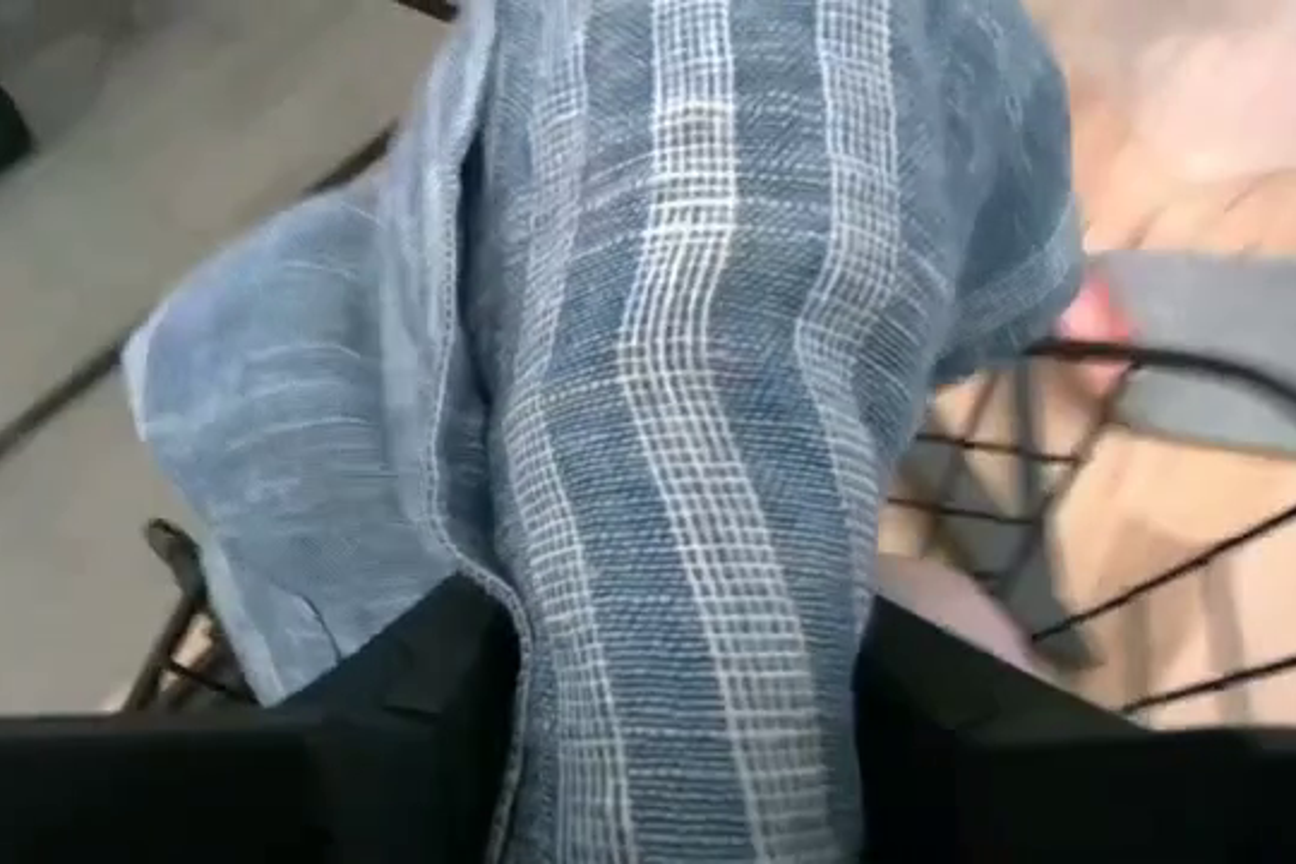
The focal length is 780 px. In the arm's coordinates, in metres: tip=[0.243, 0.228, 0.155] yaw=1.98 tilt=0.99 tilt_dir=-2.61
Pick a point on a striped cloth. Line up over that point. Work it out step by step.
Striped cloth: pixel (680, 598)
Going straight down, the gripper lands at: (648, 575)
Error right in the picture ~ 0.006 m
Error up in the picture ~ -0.019 m
Picture right, in the arm's axes = (cos(yaw), sin(yaw)) = (cos(1.98), sin(1.98)) = (-0.398, 0.917)
Picture up, in the arm's axes = (-sin(yaw), cos(yaw)) = (-0.917, -0.398)
Move = error right * picture right + error up * picture up = 0.006 * (-0.398, 0.917) + (-0.019) * (-0.917, -0.398) = (0.015, 0.013) m
New position = tip + move = (0.243, 0.228) + (0.015, 0.013) = (0.258, 0.241) m
Length of the move = sqrt(0.015**2 + 0.013**2) = 0.01985 m
Lined up already (within 0.02 m)? 0.01985 < 0.02, so yes
